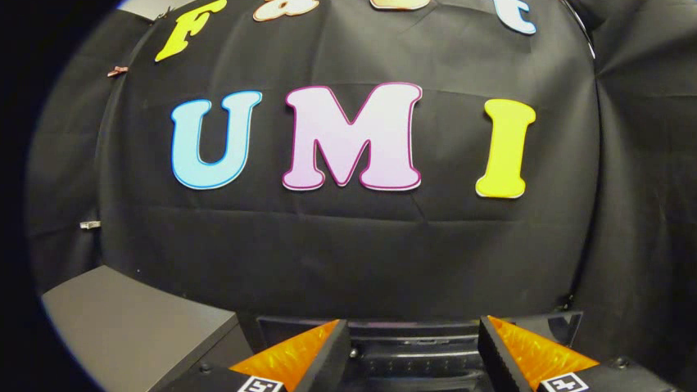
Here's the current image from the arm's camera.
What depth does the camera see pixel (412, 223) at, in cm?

Around 63.4 cm.

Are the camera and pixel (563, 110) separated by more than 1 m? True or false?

False.

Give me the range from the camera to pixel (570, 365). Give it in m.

It's roughly 0.052 m from the lens.

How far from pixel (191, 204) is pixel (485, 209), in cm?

approx 82.8 cm

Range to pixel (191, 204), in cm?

70.8 cm from the camera.

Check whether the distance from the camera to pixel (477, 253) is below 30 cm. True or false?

False.

